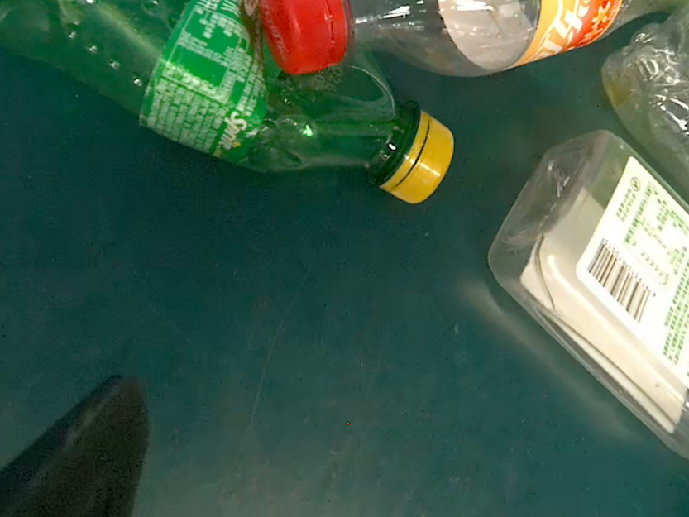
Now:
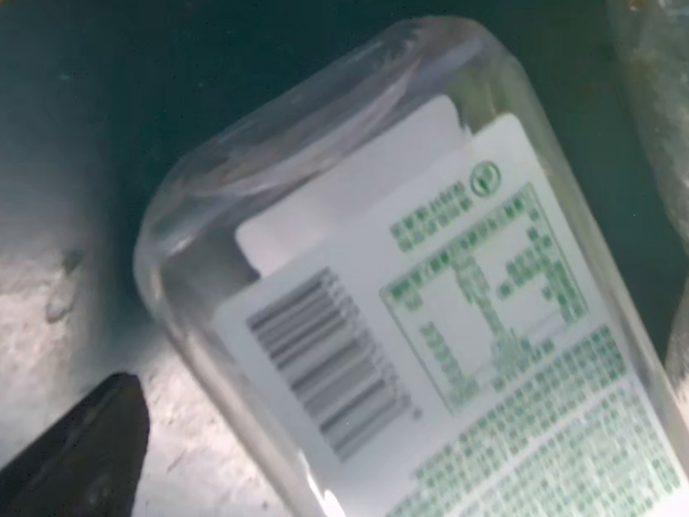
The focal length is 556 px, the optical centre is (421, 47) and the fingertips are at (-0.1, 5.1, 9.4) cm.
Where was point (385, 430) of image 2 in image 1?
[647, 305]
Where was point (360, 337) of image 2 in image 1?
[623, 264]
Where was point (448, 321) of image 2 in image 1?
[648, 248]
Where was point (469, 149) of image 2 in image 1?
[626, 174]
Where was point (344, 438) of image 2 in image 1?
[635, 312]
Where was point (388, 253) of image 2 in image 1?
[619, 224]
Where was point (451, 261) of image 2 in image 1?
[638, 221]
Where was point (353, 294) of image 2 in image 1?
[614, 246]
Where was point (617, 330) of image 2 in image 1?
out of view
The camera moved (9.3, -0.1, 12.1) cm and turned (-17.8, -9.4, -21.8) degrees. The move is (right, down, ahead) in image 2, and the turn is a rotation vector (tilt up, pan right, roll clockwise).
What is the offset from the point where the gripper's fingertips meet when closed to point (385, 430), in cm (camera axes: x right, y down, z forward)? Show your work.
Same point in image 1: (647, 305)
Lens distortion: small
Without the rotation = (647, 305) rotated by (17.8, 9.4, 21.8) degrees = (648, 206)
Disparity in x = 648 - 385 = 263 px
Pixels from centre = 648 - 421 = 227 px
Depth = (focal length × move right - pixels from centre × move ahead) / disparity = (556 × 9.3 - 227 × 12.1) / 263 = (5170.8 - 2746.7) / 263 = 2424.1 / 263 = 9.2 cm
Right of the camera ≈ -0.6 cm
Down from the camera ≈ 5.9 cm
From the fingertips = (right, down, depth) - fingertips = (-0.6, 5.9, 9.2) - (-0.1, 5.1, 9.4) = (-0.5, 0.8, -0.2) cm
If I closed now, would that point be between the fingertips? yes
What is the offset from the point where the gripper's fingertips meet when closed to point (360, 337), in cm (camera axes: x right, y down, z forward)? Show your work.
Same point in image 1: (623, 264)
Lens distortion: small
Without the rotation = (623, 264) rotated by (17.8, 9.4, 21.8) degrees = (645, 165)
Disparity in x = 645 - 360 = 285 px
Pixels from centre = 645 - 421 = 224 px
Depth = (focal length × move right - pixels from centre × move ahead) / disparity = (556 × 9.3 - 224 × 12.1) / 285 = (5170.8 - 2710.4) / 285 = 2460.4 / 285 = 8.6 cm
Right of the camera ≈ -0.9 cm
Down from the camera ≈ 4.2 cm
From the fingertips = (right, down, depth) - fingertips = (-0.9, 4.2, 8.6) - (-0.1, 5.1, 9.4) = (-0.8, -0.9, -0.8) cm
If I closed now, would that point be between the fingertips? maybe
